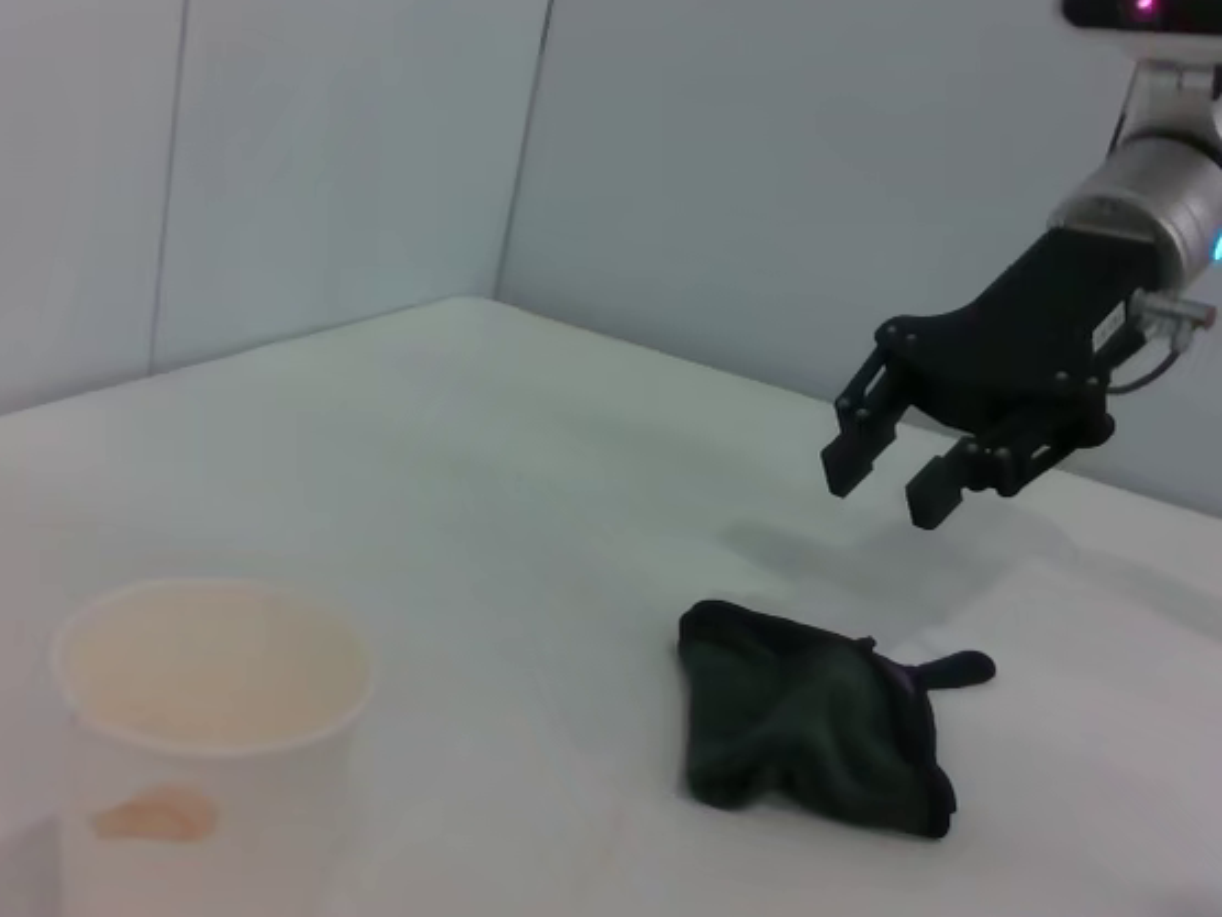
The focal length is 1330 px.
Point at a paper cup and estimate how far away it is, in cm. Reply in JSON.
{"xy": [214, 691], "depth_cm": 32.4}
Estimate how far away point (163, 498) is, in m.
0.565
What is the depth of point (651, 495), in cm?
68.5
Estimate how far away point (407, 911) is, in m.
0.352
